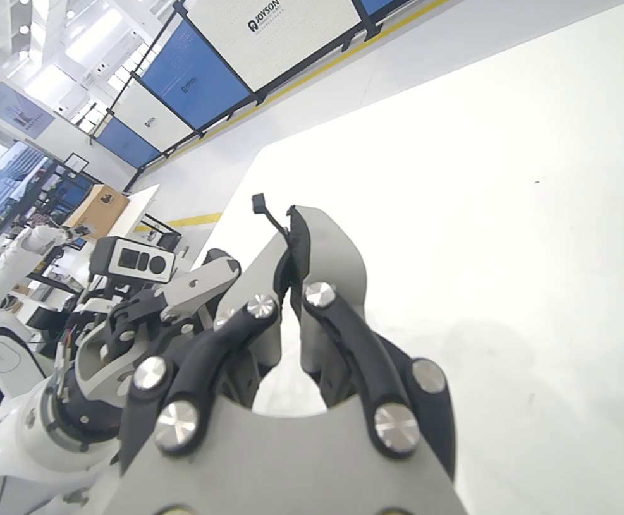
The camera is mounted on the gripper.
distance from the surface at (x=477, y=302) to the surface at (x=499, y=339)? Answer in centimetres.
I'd say 3.2 cm.
distance from the surface at (x=573, y=448) to the surface at (x=57, y=50)? Answer in centimetres.
I'd say 636.1 cm.
distance from the surface at (x=249, y=344) to the surface at (x=28, y=112)? Answer in centimetres.
I'd say 570.2 cm.
From the camera, how far is the surface at (x=28, y=112)? Answer in centimetres.
It's about 369.5 cm away.
Can you tell how far the surface at (x=249, y=344) is from the camera? Answer in centimetres.
Around 8.2 cm.
